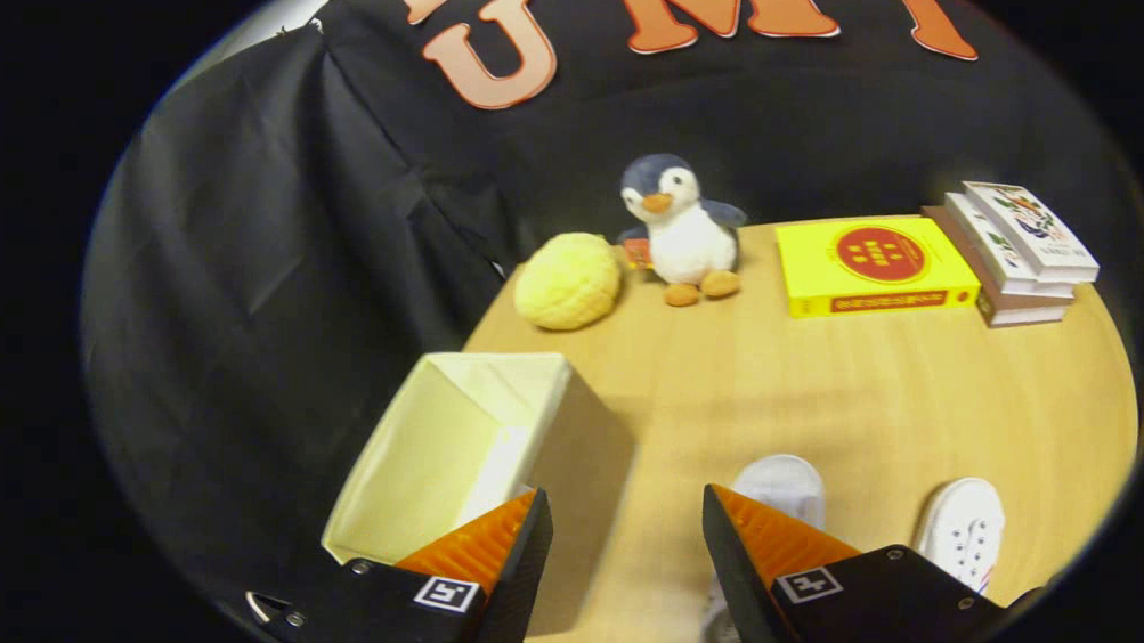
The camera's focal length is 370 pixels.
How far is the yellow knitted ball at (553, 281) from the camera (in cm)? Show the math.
True size: about 14.7 cm
Edges: (517, 281), (619, 281)
Size in pixels = 619 - 517 = 102 px
Distance from the camera = focal length * true size / size in pixels = 370 * 14.7 / 102 = 53.3 cm
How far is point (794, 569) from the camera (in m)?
0.07
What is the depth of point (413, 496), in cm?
30.2
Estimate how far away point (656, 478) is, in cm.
34.4
